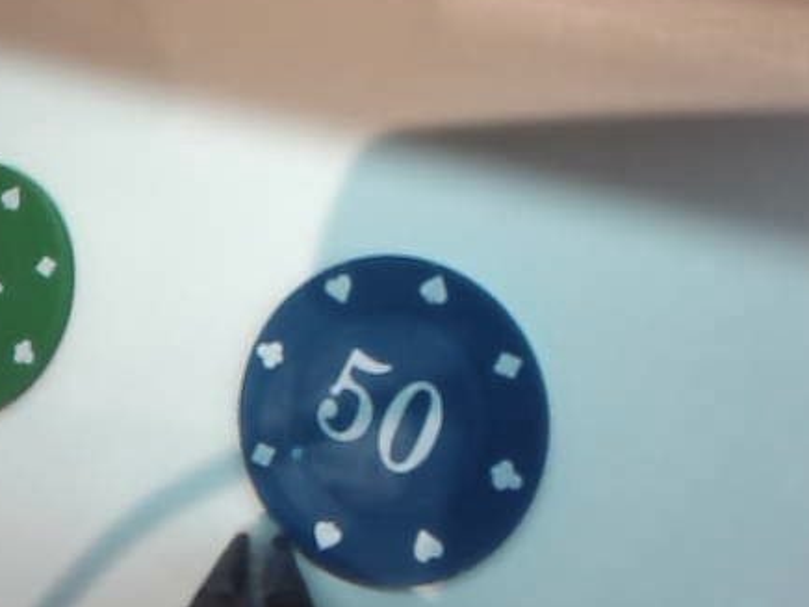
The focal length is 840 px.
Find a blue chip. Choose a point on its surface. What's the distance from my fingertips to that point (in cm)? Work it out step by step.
Where the fingertips would meet: pixel (260, 537), depth: about 9.6 cm
Blue chip: pixel (392, 414), depth: about 10.3 cm
Ahead = object depth - fingertip depth = 10.3 - 9.6 = 0.7 cm
Right of the fingertips: about 1.5 cm
Down from the fingertips: about -1.2 cm
Distance = sqrt(ahead^2 + right^2 + down^2) = sqrt(0.7^2 + 1.5^2 + (-1.2)^2) = 2.0 cm
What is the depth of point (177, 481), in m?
0.112
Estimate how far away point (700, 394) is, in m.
0.094
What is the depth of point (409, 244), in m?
0.106
